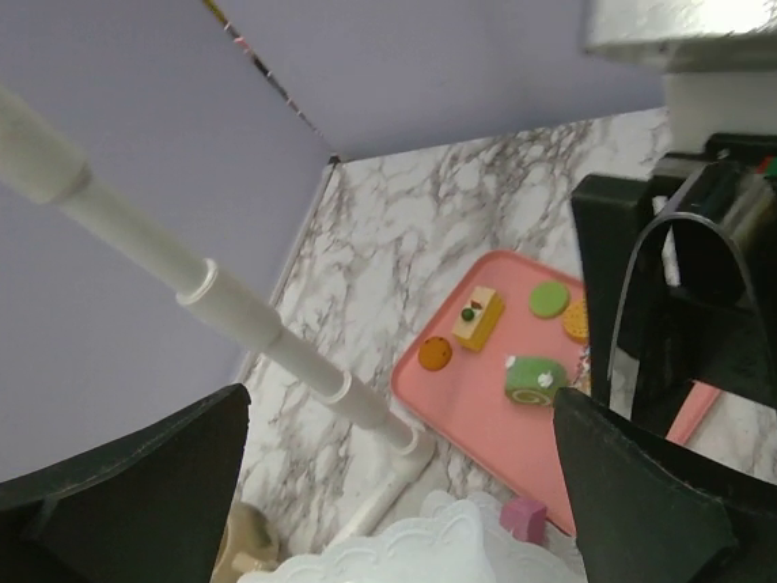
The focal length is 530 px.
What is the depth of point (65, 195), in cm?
25.5
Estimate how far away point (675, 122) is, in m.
0.139
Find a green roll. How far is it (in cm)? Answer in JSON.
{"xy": [535, 379], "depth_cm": 49.8}
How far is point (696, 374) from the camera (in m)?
0.192
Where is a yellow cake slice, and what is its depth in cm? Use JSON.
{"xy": [477, 317], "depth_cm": 57.9}
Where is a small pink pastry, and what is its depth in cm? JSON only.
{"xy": [525, 517], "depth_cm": 43.6}
